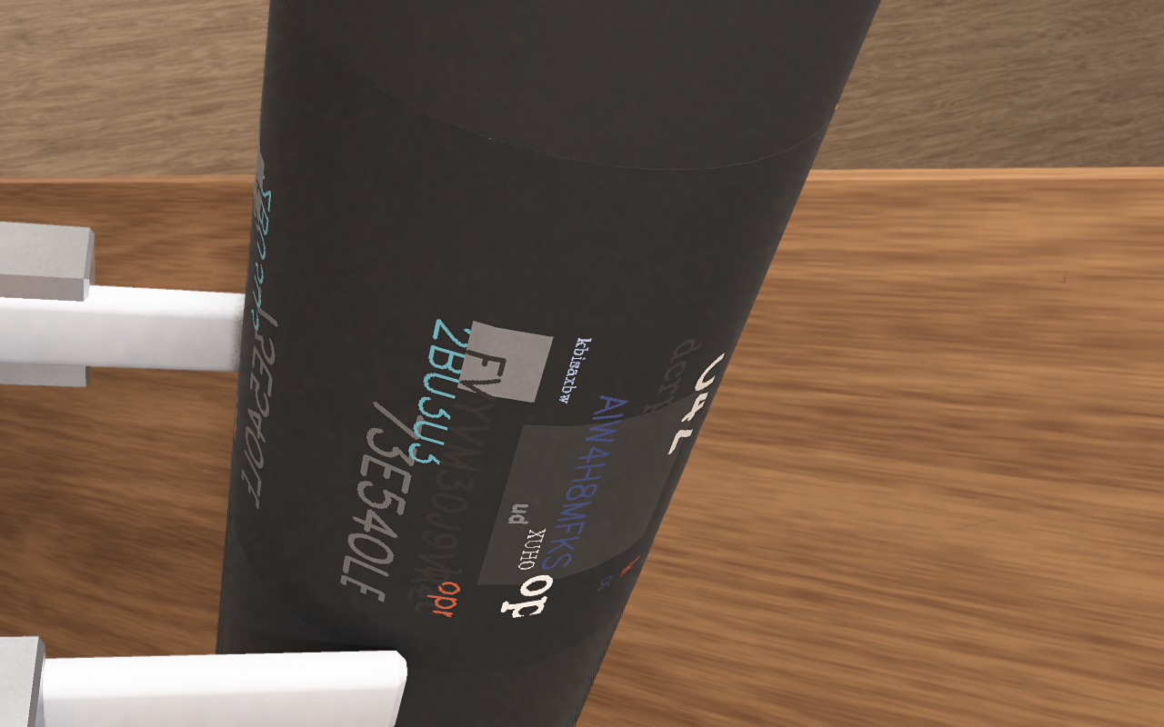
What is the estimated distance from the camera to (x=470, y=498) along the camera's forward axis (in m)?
0.211

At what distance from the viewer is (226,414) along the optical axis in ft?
2.345

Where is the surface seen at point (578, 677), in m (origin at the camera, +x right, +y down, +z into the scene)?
(-0.001, 0.065, 0.269)

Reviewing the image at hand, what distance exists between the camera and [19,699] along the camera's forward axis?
0.203 m

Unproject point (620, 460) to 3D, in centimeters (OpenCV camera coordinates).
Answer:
(0.6, 1.6, 21.4)

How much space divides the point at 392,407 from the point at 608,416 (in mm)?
33

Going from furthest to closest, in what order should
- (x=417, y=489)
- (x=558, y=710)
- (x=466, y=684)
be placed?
(x=558, y=710) → (x=466, y=684) → (x=417, y=489)

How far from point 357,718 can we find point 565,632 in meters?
0.041

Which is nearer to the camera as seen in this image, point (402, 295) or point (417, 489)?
point (402, 295)

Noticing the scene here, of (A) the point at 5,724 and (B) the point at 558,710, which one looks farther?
(B) the point at 558,710

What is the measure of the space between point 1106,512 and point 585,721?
27.9 cm

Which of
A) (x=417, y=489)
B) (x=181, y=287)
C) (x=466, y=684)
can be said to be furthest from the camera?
(x=181, y=287)

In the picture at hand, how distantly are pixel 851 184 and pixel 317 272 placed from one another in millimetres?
302

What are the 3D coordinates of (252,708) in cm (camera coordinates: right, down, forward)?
(-5.7, 6.0, 22.6)

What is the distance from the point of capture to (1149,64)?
305.5 centimetres

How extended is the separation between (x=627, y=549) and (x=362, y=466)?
2.16 inches

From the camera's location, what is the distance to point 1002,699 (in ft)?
1.599

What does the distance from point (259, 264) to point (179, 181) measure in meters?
0.503

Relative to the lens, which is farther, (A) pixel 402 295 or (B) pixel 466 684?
(B) pixel 466 684

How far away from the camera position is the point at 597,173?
0.554 feet

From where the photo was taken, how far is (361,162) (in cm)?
17.7

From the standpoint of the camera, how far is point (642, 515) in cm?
23.4

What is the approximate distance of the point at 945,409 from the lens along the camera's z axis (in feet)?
1.526
